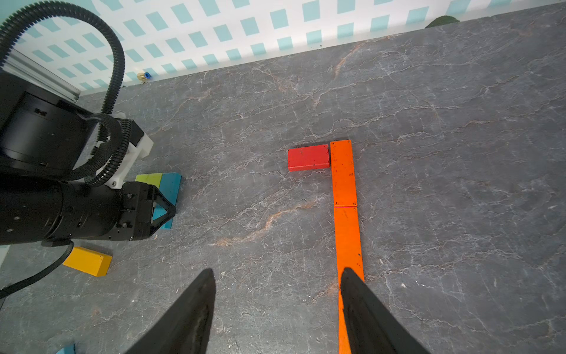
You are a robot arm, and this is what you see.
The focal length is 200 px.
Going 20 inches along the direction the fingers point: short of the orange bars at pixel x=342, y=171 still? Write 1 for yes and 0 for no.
0
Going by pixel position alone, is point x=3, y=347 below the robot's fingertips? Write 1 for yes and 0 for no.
1
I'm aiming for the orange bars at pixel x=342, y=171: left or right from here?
Right
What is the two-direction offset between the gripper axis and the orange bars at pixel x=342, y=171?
Right: 3.4 inches, down: 1.3 inches
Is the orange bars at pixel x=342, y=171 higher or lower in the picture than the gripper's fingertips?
Higher
